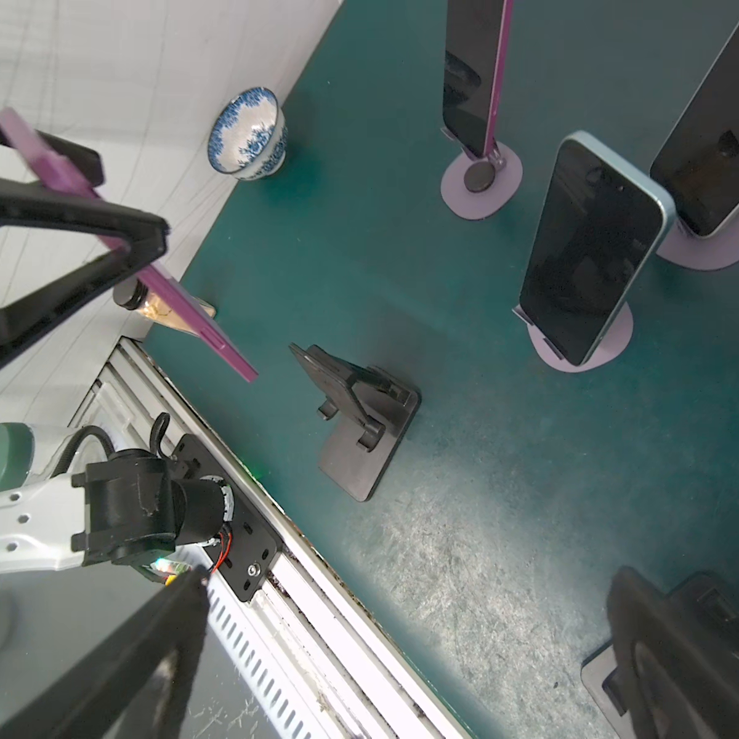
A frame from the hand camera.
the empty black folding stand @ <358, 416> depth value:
35.5 cm.
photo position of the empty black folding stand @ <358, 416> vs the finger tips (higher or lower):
Higher.
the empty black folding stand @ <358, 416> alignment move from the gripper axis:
3.9 cm to the left, then 11.1 cm down.
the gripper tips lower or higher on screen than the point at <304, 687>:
Higher.
